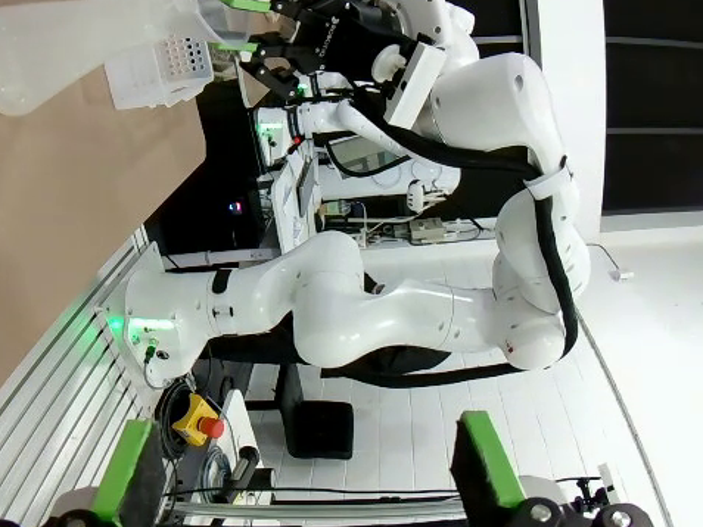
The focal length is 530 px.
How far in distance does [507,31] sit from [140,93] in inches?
177.38

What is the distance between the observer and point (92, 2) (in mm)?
355

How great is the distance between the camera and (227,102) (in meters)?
1.921

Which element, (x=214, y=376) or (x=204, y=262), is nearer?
(x=214, y=376)

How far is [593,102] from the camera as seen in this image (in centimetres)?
416.7

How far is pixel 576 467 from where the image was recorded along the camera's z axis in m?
2.611

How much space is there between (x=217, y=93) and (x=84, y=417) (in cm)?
157.4

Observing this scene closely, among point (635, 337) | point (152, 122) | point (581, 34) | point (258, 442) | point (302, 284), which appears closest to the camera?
point (152, 122)

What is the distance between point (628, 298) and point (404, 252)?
200.8cm

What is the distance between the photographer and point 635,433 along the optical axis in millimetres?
2692

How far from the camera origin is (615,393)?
9.855ft

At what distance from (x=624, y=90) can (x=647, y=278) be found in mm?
1721

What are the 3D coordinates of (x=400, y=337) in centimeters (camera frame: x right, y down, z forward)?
(7.4, 11.1, 79.4)

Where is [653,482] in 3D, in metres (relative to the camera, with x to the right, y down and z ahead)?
(1.654, 1.151, 2.387)

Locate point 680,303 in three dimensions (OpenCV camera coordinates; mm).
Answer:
(2623, 297, 3682)

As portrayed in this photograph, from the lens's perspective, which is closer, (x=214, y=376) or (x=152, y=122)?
(x=152, y=122)

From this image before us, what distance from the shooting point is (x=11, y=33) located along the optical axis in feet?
1.116

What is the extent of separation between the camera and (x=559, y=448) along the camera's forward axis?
9.006 ft

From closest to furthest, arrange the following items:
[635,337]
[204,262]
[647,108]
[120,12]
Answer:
[120,12]
[204,262]
[635,337]
[647,108]

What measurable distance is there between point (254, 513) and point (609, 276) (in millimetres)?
4015

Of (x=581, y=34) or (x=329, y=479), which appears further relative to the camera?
(x=581, y=34)

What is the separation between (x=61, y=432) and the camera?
2.029ft

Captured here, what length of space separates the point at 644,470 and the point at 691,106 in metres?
3.642
